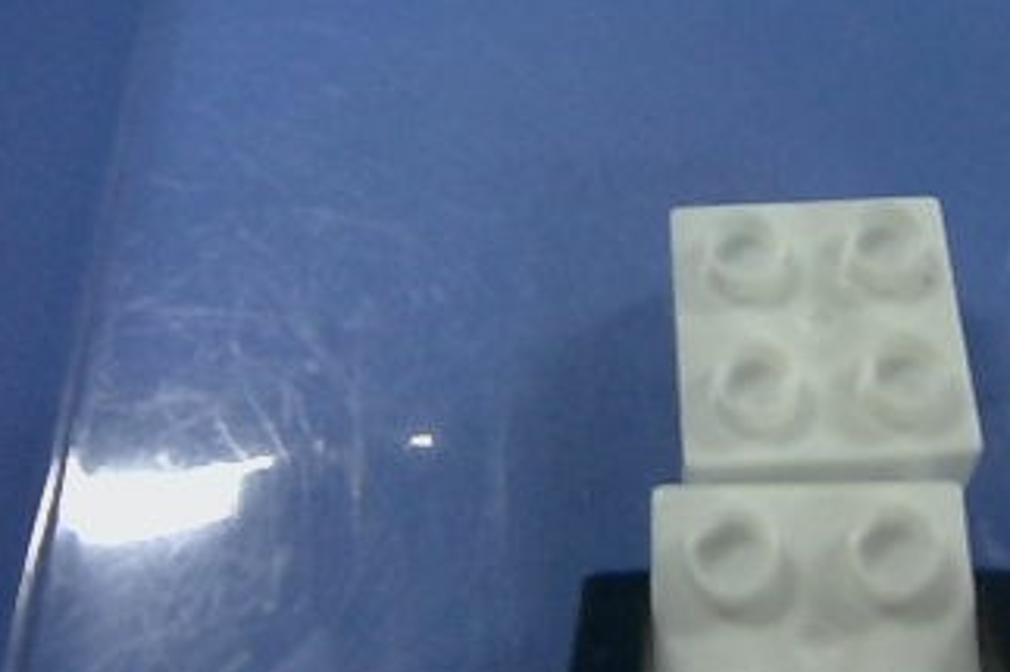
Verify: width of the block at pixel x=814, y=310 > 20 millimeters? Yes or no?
yes

